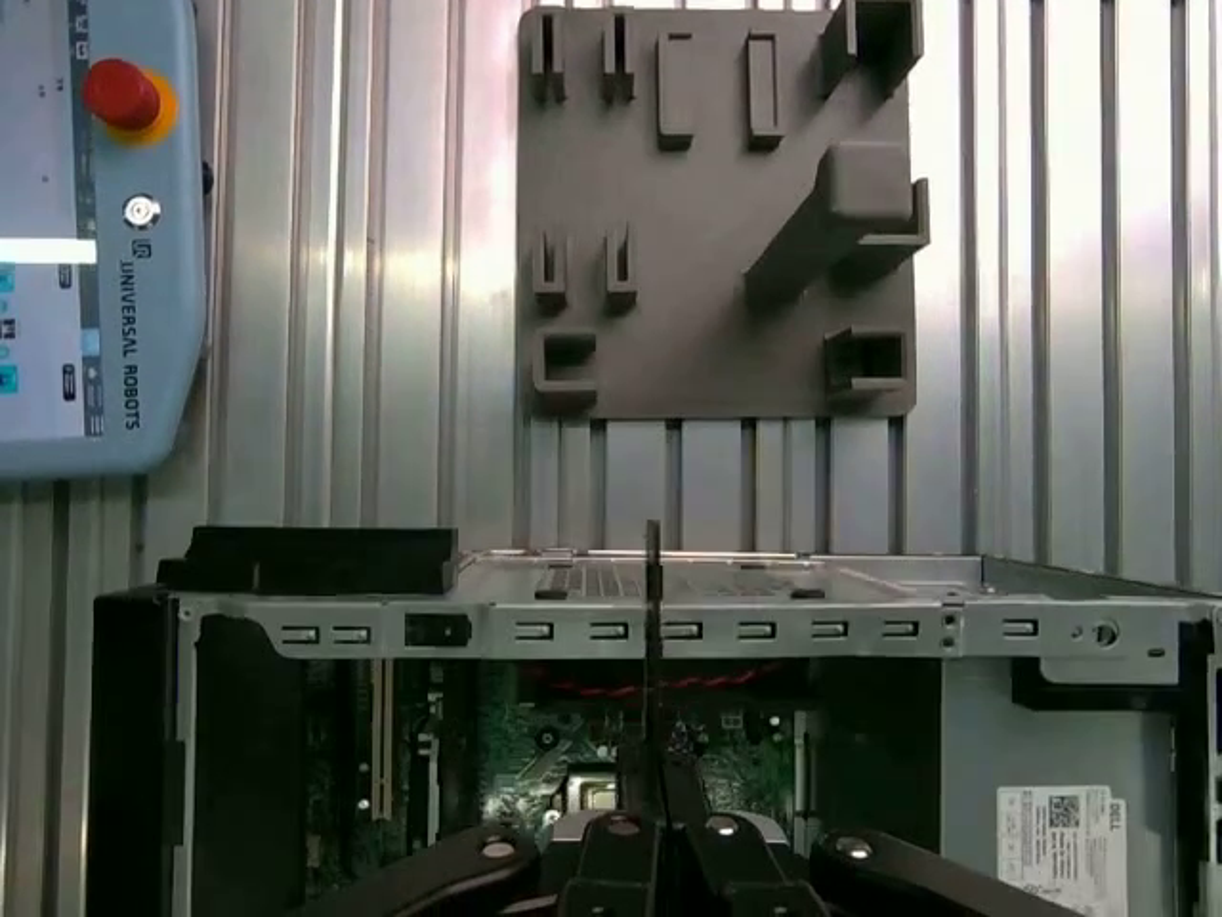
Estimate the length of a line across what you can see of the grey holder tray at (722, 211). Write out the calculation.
True size ≈ 20.2 cm
Edge pixels: (520, 209), (927, 209)
Apparent size = 927 − 520 = 407 px
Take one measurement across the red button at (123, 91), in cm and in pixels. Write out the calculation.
True size ≈ 2.9 cm
Edge pixels: (112, 124), (133, 63)
Apparent size = √((133 − 112)² + (124 − 63)²) = 65 px
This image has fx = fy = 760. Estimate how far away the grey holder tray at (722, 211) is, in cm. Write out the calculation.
Distance from the camera = focal length × true size ÷ apparent size = 760 × 20.2 ÷ 407 = 37.7 cm
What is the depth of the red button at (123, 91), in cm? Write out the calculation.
Distance from the camera = focal length × true size ÷ apparent size = 760 × 2.9 ÷ 65 = 33.9 cm
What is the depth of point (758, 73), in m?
0.388
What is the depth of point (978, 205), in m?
0.404
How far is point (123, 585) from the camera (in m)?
0.385
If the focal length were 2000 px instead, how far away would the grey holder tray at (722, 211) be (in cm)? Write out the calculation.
Distance from the camera = focal length × true size ÷ apparent size = 2000 × 20.2 ÷ 407 = 99.3 cm
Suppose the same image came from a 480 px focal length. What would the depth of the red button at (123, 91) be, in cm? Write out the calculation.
Distance from the camera = focal length × true size ÷ apparent size = 480 × 2.9 ÷ 65 = 21.4 cm
